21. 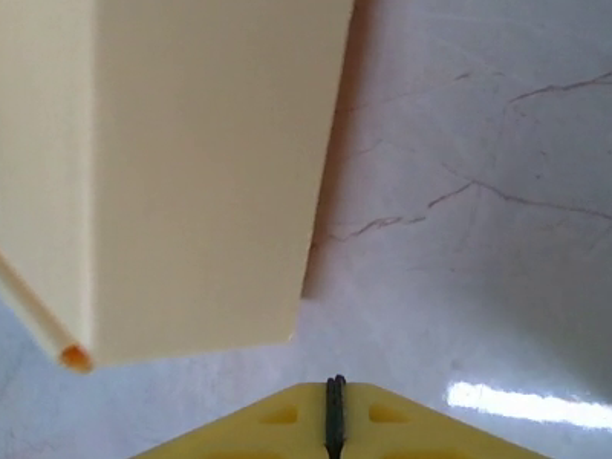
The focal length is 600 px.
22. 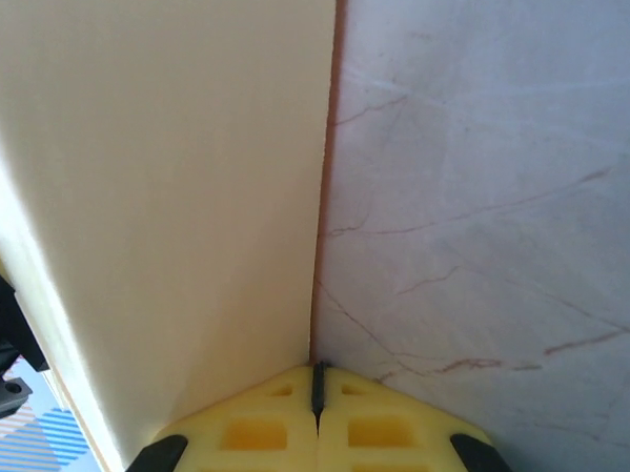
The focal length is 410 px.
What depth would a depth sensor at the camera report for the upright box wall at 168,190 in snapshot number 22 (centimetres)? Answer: 5.3
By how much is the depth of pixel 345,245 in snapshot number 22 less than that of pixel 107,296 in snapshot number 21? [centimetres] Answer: 3.1
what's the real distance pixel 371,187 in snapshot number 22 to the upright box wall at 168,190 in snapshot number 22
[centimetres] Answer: 3.0
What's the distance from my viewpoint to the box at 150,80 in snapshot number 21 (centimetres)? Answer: 8.8
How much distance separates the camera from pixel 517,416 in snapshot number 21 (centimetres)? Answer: 10.4
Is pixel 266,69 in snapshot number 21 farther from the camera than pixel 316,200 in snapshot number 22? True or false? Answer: True.
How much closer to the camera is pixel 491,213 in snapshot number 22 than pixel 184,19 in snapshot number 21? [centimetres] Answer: 3.5
